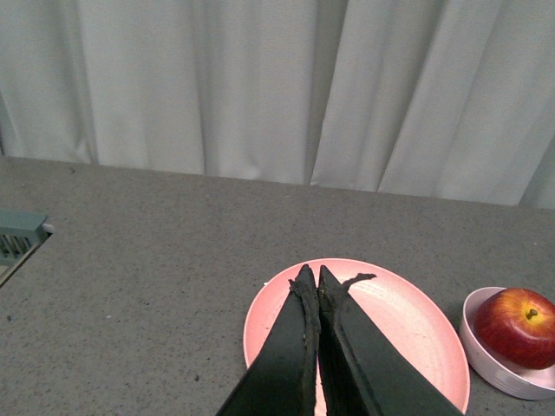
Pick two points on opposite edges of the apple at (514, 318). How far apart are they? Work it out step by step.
Physical span ≈ 7.4 cm
Endpoints: (514, 288), (514, 363)
Span in pixels = 363 - 288 = 75 px
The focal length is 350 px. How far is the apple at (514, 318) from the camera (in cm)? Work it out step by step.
Distance = focal length × physical span / span in pixels = 350 × 7.4 / 75 = 34.5 cm
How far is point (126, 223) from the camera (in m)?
0.53
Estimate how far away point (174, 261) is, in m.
0.47
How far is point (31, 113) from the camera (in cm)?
61.3
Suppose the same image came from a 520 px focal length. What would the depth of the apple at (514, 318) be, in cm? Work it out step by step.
Distance = focal length × physical span / span in pixels = 520 × 7.4 / 75 = 51.3 cm
